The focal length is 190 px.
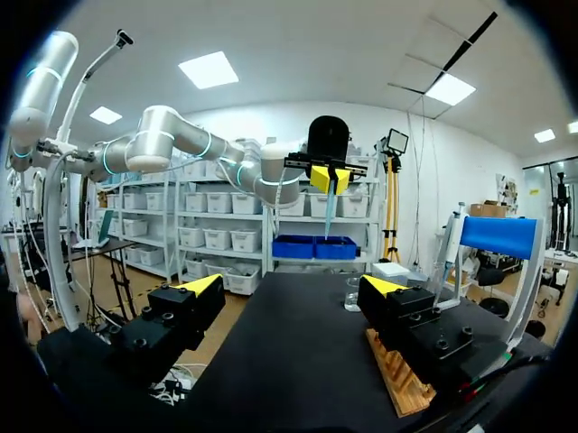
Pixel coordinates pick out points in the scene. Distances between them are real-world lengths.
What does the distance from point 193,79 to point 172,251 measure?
2322mm

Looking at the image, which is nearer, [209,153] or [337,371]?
[337,371]

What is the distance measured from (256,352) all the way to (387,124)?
3.004 m

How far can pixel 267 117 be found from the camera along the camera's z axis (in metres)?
2.510

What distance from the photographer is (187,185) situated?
2.416 m

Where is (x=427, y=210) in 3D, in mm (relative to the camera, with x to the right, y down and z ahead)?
(1989, -5, 2307)

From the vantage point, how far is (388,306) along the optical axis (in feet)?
0.221

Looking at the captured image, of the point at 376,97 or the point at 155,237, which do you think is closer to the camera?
the point at 376,97

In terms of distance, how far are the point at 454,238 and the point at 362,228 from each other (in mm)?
2121

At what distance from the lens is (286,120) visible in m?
2.488

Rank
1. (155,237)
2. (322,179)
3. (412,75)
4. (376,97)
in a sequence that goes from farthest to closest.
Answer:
(155,237) → (376,97) → (412,75) → (322,179)

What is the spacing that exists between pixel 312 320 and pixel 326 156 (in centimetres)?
38.5

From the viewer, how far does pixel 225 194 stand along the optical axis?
6.679 ft

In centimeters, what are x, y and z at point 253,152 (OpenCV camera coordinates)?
(-44.1, -64.9, 203.0)

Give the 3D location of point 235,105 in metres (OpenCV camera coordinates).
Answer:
(-0.903, -1.663, 2.567)

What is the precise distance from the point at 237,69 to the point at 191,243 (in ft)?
7.057

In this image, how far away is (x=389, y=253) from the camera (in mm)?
1920

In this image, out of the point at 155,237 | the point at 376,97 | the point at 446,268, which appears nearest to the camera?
the point at 446,268

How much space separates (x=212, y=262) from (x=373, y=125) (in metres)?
2.875

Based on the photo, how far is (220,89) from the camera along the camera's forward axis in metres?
2.124

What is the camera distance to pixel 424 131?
232.7cm

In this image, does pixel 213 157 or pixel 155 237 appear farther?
pixel 155 237

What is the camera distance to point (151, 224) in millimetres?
2556
